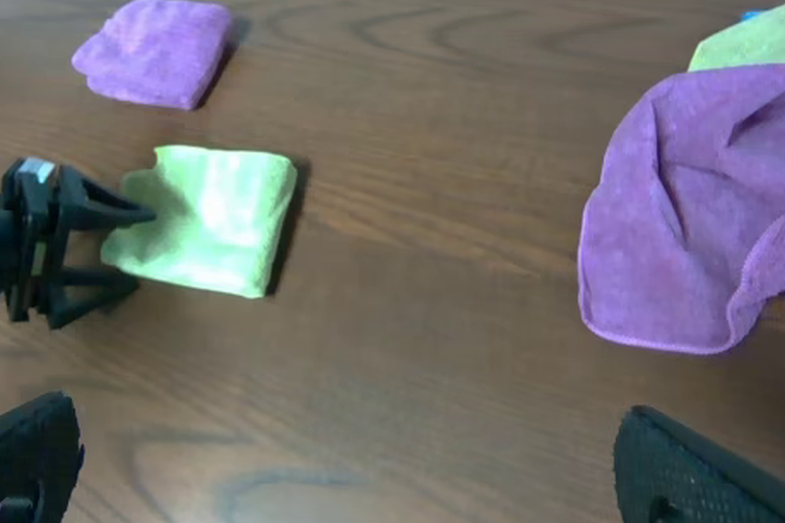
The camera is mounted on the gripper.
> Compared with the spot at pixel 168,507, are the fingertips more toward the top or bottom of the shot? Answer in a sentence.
The fingertips are closer to the top edge than the spot at pixel 168,507.
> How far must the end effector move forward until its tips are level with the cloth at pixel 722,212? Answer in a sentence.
Ignoring sideways offset, the cloth at pixel 722,212 is ahead of the fingertips along the approach axis by 29.8 centimetres.
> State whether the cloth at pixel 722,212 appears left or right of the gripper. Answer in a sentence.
Relative to my fingers, the cloth at pixel 722,212 is on my right.
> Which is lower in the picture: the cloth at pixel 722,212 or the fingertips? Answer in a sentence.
In the picture, the fingertips appear lower than the cloth at pixel 722,212.
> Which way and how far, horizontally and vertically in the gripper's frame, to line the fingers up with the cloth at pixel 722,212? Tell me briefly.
Shift 27.0 centimetres right and 7.3 centimetres down.
